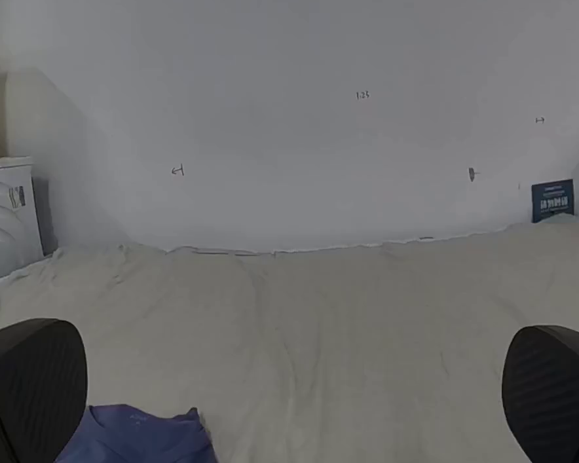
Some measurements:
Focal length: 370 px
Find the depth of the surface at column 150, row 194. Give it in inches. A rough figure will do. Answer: Approximately 50 in.
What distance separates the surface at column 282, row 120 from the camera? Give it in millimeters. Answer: About 1148 mm.
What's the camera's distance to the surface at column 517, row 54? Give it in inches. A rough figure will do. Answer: Close to 39 in.
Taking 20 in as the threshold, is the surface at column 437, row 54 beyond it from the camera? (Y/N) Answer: Y
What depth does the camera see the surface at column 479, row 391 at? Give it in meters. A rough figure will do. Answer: Approximately 0.42 m.
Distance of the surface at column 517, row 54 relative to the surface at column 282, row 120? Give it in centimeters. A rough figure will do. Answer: About 83 cm apart.
